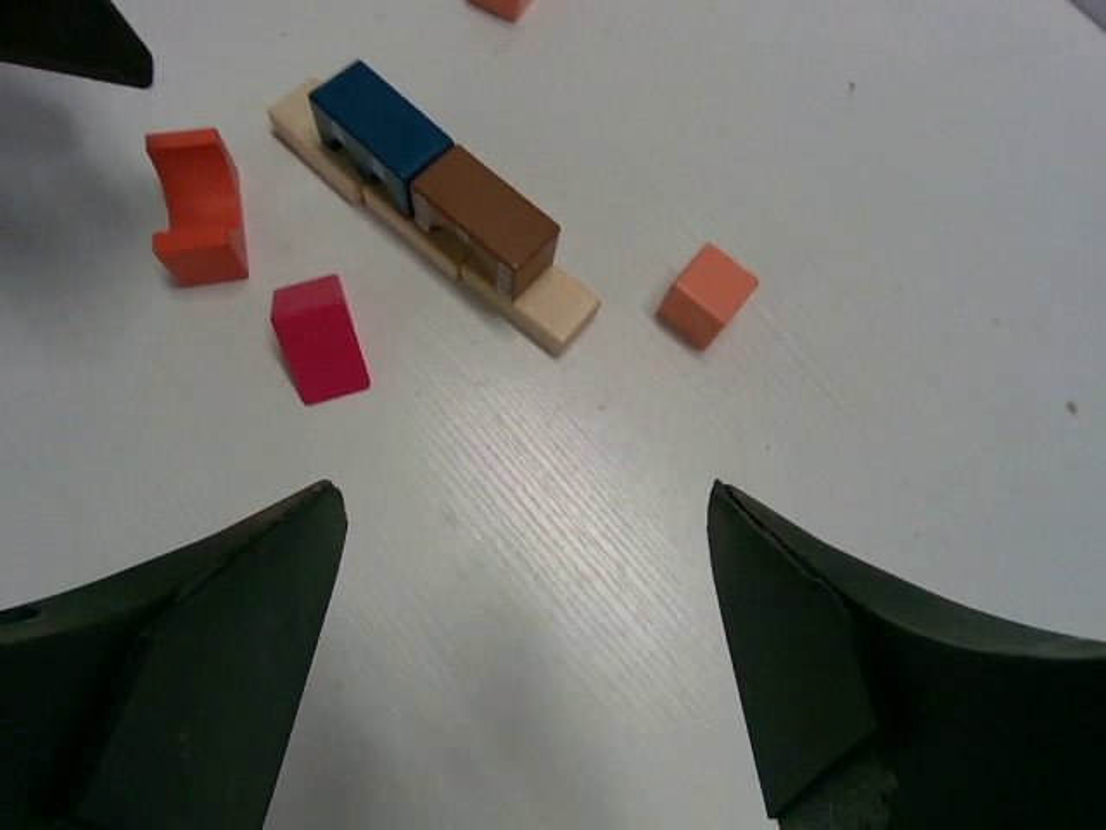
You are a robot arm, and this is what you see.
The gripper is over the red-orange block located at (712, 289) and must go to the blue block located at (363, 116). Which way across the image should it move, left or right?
left
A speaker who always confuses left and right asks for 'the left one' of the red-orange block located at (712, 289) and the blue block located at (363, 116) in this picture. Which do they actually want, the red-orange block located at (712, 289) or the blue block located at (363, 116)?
the red-orange block
